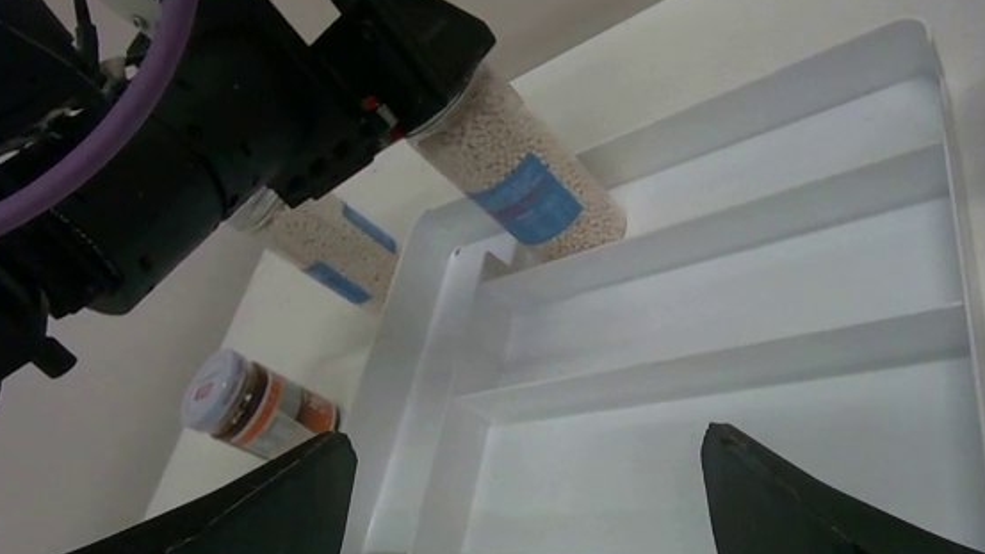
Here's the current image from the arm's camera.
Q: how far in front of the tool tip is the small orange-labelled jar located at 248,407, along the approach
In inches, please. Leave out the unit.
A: 8
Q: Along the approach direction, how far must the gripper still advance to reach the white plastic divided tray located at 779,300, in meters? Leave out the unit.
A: 0.15
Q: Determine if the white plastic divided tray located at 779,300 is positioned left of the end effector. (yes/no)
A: no
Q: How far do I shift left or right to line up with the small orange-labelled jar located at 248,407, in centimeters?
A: left by 20
